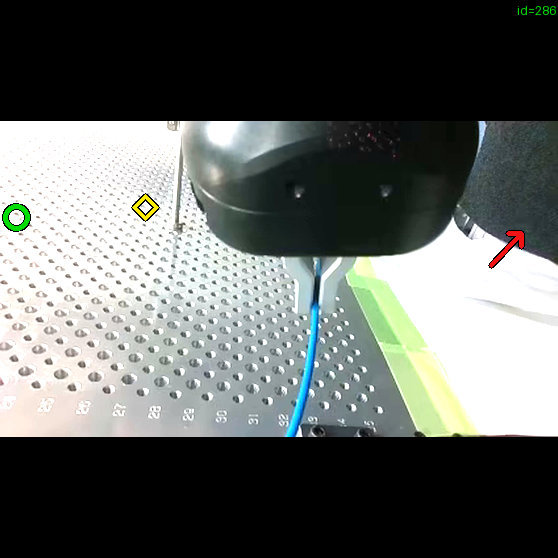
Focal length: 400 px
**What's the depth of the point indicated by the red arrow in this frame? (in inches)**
Around 27.9 in.

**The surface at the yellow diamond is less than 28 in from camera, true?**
yes

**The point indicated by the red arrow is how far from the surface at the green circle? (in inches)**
Roughly 29.7 in in a straight line.

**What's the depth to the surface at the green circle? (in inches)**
Maybe 15.5 in.

